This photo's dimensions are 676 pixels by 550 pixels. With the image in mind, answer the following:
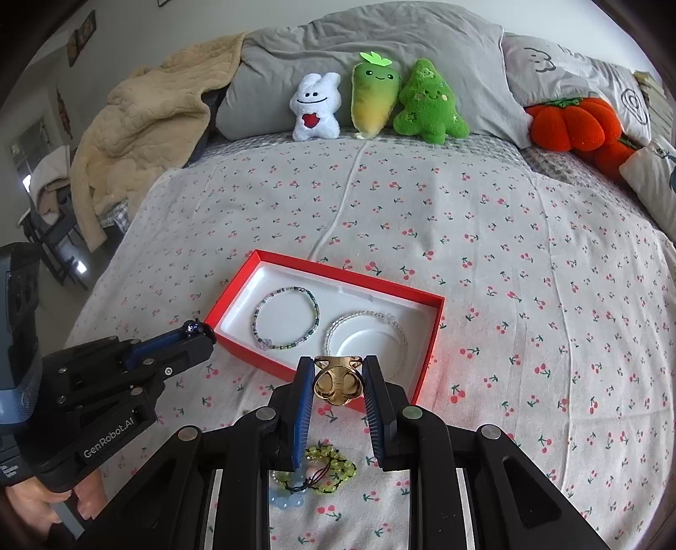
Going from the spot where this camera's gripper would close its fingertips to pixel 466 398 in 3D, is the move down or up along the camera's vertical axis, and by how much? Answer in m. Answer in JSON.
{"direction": "down", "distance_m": 0.045}

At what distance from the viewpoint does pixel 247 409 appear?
20.3cm

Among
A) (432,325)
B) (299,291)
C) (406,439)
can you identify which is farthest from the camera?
(299,291)

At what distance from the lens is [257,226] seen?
0.351 meters

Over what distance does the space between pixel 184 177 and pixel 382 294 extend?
1.834 feet

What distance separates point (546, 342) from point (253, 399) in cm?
27.9

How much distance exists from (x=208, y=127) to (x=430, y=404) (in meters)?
0.921

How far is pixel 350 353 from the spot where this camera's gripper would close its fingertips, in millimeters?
65

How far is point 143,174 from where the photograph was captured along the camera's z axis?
1.973ft

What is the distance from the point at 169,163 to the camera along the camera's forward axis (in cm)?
59.2

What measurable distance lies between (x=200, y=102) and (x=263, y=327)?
0.725m

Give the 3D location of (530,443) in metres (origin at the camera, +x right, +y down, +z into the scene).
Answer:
(0.155, 0.118, 0.145)

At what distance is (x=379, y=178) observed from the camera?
0.344 meters

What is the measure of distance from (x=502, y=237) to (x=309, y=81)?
534 millimetres

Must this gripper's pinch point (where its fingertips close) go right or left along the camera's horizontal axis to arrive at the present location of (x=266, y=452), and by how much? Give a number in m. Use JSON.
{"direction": "left", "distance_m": 0.023}

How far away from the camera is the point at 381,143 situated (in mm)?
401

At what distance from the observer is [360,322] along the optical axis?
206 millimetres

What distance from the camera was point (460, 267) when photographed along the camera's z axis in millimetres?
261

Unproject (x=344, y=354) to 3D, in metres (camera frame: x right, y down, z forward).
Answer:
(0.004, 0.043, 0.194)

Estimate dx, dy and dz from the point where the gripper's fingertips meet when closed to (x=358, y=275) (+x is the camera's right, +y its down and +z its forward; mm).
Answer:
(14, -54, 76)

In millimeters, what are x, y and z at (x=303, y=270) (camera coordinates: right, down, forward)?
(-32, -25, 230)

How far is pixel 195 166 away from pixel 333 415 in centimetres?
59.8

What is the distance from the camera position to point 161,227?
45.7cm

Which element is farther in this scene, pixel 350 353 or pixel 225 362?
pixel 225 362

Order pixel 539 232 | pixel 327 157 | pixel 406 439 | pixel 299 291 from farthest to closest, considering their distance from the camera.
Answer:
pixel 327 157
pixel 539 232
pixel 299 291
pixel 406 439

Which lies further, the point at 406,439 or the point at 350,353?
the point at 350,353
